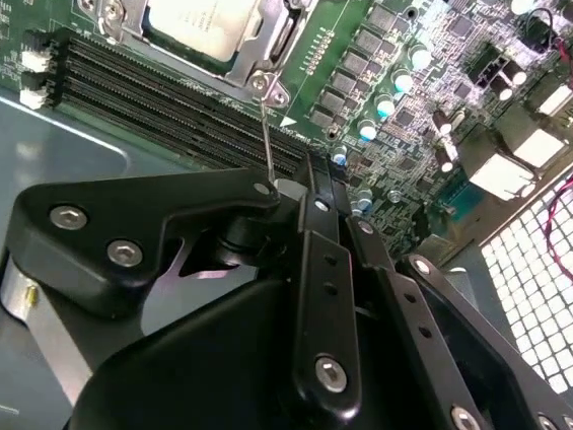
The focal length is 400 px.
<question>distance camera the cpu at (205, 5)
[1] 5 cm [2] 3 cm [3] 16 cm [4] 9 cm</question>
<answer>3</answer>
<question>Is the green motherboard at (411, 75) farther from the camera than pixel (144, 178)?
[1] No [2] Yes</question>
<answer>2</answer>
<question>distance from camera to pixel (409, 76)?
[1] 9 cm [2] 4 cm [3] 2 cm [4] 17 cm</question>
<answer>4</answer>
<question>how far is pixel (63, 168) from the cpu at (205, 5) in real life
[1] 10 cm [2] 6 cm</question>
<answer>1</answer>
